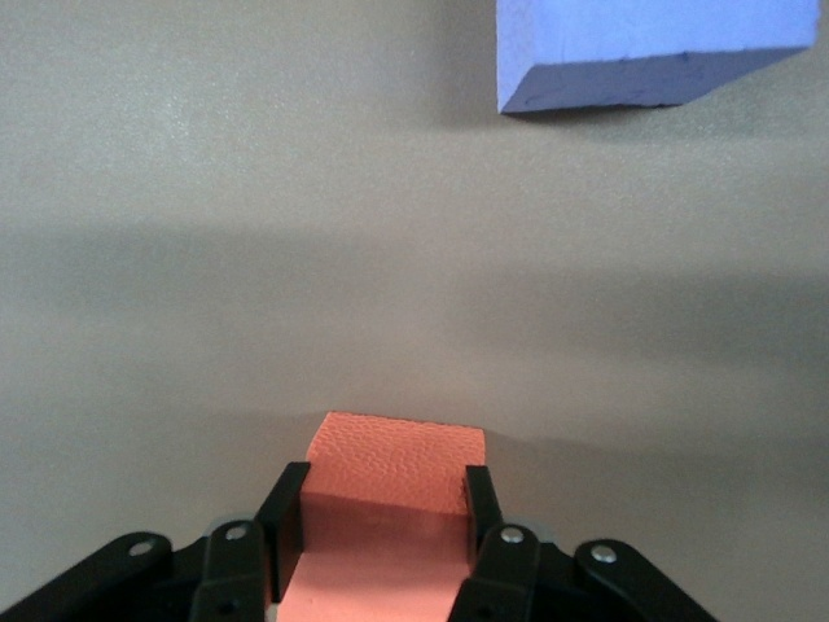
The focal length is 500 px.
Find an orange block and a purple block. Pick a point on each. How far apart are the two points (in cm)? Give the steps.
Orange block: pixel (384, 502), depth: about 13.4 cm
Purple block: pixel (567, 52), depth: about 11.1 cm
Difference across the image: about 11.6 cm
Depth difference = 13.4 - 11.1 = 2.3 cm
Distance = sqrt(difference across the image^2 + depth difference^2) = sqrt(11.6^2 + 2.3^2) = 11.8 cm
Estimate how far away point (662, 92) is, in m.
0.146
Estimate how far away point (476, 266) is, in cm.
17.9
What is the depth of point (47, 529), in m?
0.216
